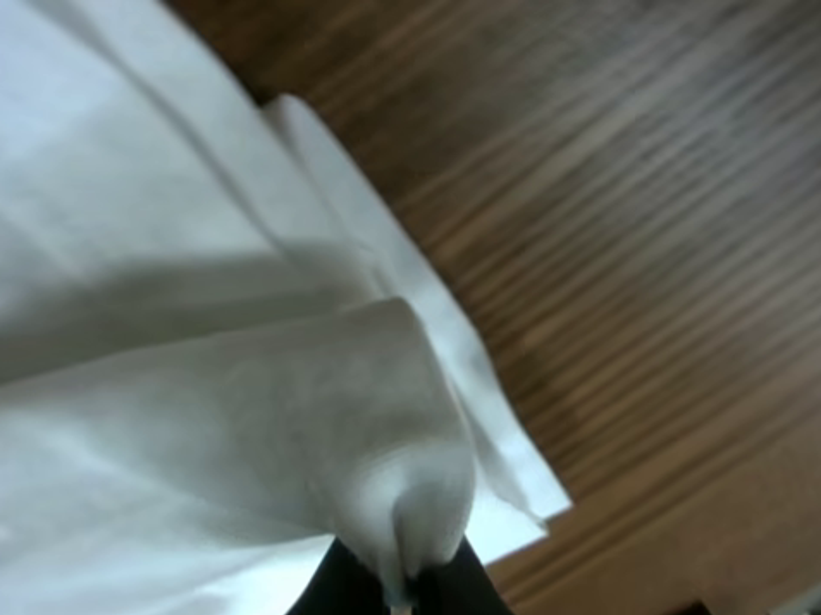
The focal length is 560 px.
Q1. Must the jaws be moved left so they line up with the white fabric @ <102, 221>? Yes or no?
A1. yes

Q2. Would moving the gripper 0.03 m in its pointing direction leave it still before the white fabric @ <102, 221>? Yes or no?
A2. no

